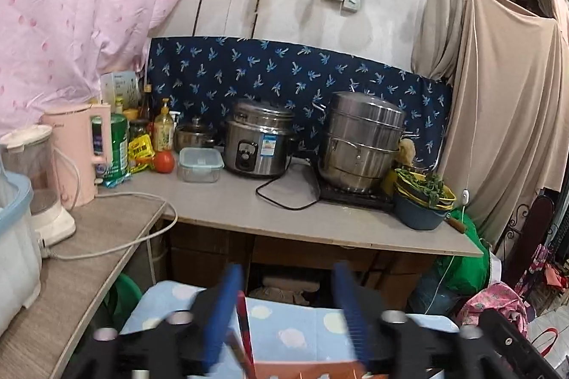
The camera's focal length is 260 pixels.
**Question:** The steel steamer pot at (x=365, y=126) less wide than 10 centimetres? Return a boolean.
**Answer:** False

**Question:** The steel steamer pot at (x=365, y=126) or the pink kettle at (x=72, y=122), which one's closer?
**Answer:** The pink kettle is closer to the camera.

